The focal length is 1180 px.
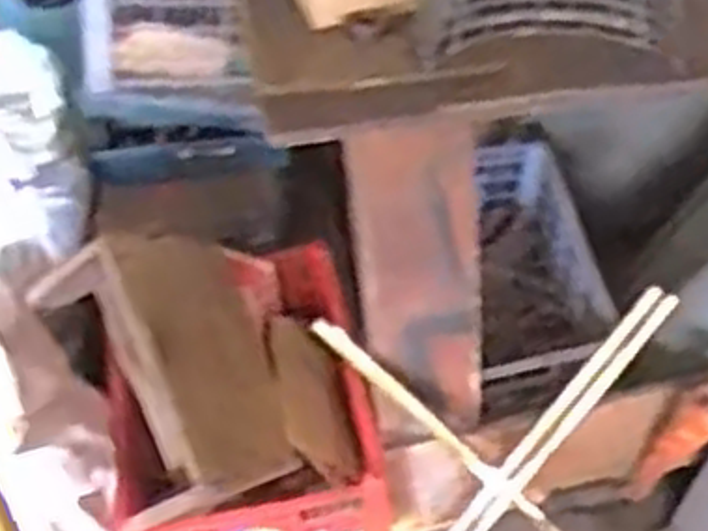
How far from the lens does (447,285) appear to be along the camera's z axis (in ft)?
4.174

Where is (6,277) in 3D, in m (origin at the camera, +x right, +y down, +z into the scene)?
(-0.377, 0.014, 1.333)

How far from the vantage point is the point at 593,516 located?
1.544 metres

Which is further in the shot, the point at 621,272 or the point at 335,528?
the point at 621,272

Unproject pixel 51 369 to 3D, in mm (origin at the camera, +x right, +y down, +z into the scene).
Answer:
(-321, 111, 1296)

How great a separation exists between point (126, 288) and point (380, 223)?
29.6cm

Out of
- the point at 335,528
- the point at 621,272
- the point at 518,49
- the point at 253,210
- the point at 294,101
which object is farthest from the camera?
the point at 621,272

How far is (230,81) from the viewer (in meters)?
1.510

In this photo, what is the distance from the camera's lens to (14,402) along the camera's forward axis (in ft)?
4.134

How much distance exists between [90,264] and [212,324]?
178 mm

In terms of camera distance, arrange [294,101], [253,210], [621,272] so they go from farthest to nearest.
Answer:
[621,272]
[253,210]
[294,101]

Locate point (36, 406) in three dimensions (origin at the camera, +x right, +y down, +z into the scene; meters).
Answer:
(-0.337, 0.151, 1.297)

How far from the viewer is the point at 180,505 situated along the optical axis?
1.236 metres

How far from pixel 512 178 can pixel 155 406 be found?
667 millimetres

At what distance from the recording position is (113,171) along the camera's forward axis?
1.554 meters

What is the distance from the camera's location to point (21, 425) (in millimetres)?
1228

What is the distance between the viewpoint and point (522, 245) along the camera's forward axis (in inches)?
66.31

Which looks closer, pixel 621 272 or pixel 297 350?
pixel 297 350

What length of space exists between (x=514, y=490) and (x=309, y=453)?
0.795 ft

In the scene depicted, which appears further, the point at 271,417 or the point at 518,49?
the point at 271,417

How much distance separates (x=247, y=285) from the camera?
1395 mm

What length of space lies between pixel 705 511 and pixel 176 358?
26.96 inches

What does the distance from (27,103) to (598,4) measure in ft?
2.394
